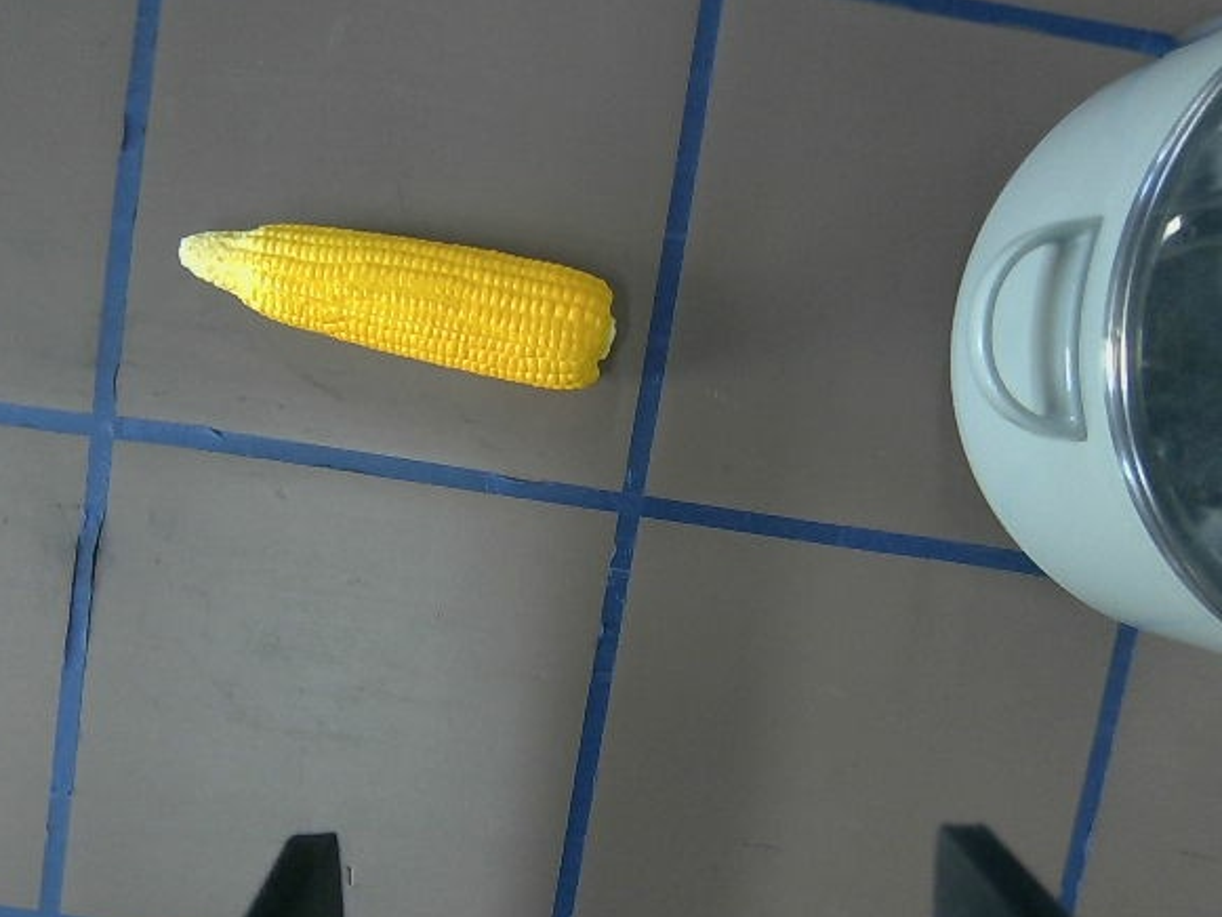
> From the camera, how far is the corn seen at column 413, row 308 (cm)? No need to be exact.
39 centimetres
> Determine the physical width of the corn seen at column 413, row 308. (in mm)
47 millimetres
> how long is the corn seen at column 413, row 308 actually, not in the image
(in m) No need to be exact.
0.18 metres
